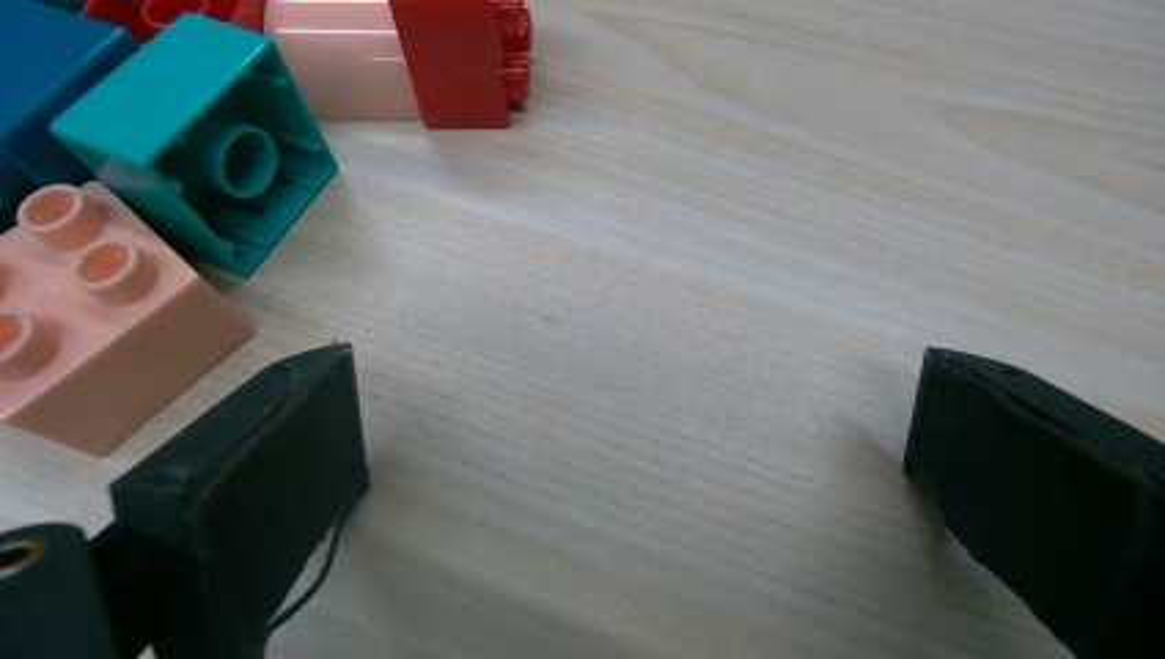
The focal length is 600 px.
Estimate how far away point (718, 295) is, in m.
0.115
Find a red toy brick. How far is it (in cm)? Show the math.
Position in the image: (468, 37)
Endpoints: (408, 64), (528, 64)
Apparent size = 528 - 408 = 120 px
Physical size: about 2.5 cm
Distance from the camera = focal length * physical size / apparent size = 600 * 2.5 / 120 = 12.5 cm
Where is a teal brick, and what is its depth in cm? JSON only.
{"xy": [190, 130], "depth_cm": 9.7}
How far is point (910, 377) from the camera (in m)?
0.107
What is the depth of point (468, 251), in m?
0.120
